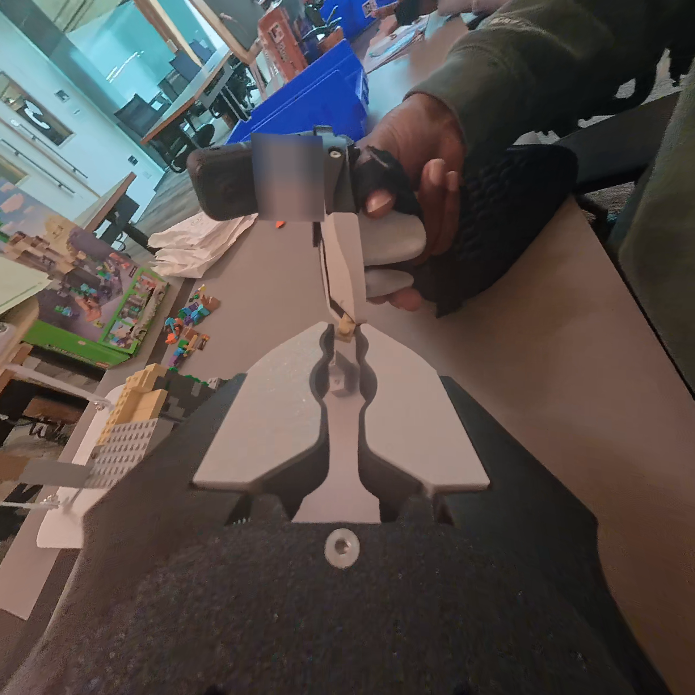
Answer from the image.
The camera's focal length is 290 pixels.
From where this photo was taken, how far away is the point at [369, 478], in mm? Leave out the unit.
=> 73
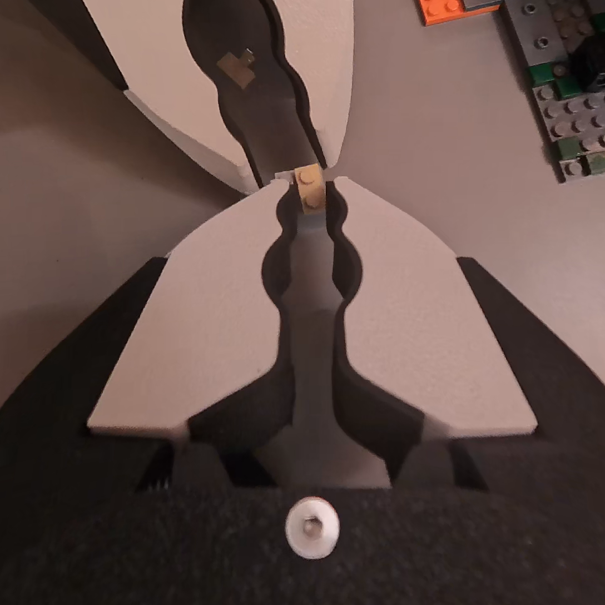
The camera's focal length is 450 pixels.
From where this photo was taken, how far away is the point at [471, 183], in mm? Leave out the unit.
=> 168
